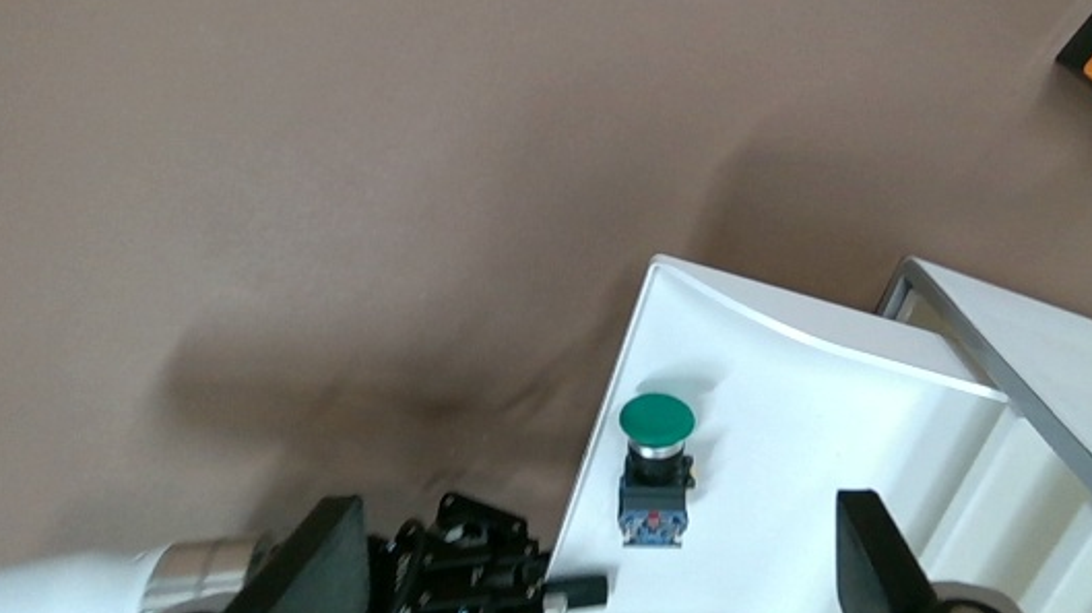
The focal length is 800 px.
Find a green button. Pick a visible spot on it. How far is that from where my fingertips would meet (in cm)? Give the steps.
Where the fingertips would meet: pixel (600, 506), depth ≈ 16.4 cm
Green button: pixel (655, 420), depth ≈ 40.1 cm
Forward = object depth - fingertip depth = 40.1 - 16.4 = 23.7 cm
Right of the fingertips ≈ 1.2 cm
Down from the fingertips ≈ 4.3 cm
Total distance = √(forward² + right² + down²) = √(23.7² + 1.2² + 4.3²) = 24.1 cm
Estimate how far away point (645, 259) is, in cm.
48.9
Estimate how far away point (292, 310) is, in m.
0.50
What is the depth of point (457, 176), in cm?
46.8
